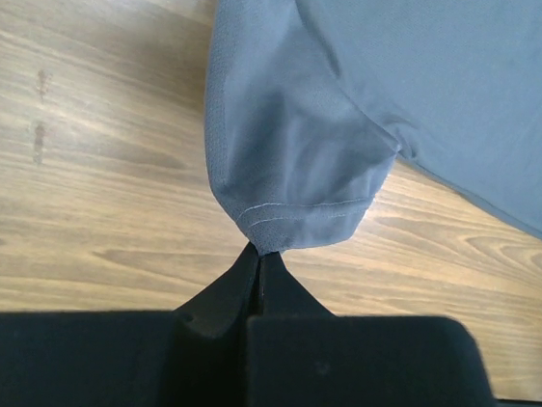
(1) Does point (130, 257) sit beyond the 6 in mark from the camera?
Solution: Yes
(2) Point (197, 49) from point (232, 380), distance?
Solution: 19.0 cm
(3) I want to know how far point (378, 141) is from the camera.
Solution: 25.2 cm
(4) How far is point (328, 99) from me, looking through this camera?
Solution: 23.2 cm
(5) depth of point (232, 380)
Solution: 5.4 cm
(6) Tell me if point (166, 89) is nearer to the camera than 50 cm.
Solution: Yes
